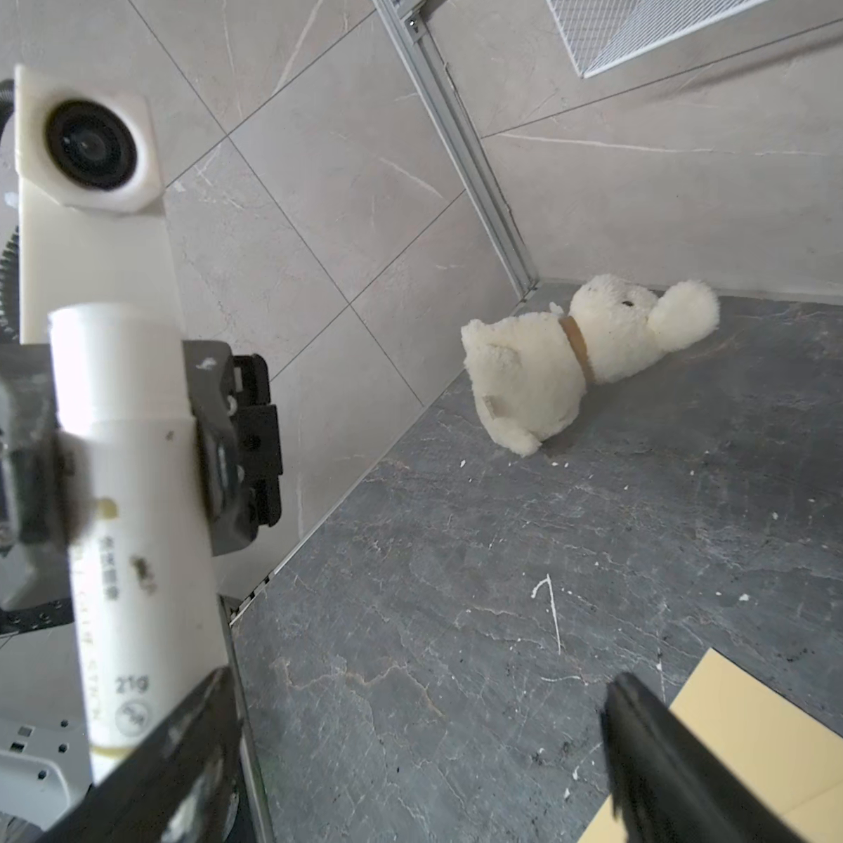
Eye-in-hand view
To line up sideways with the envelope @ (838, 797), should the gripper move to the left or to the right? right
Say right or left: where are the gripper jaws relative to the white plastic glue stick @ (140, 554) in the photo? right
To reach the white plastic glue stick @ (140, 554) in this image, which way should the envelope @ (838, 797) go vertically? up
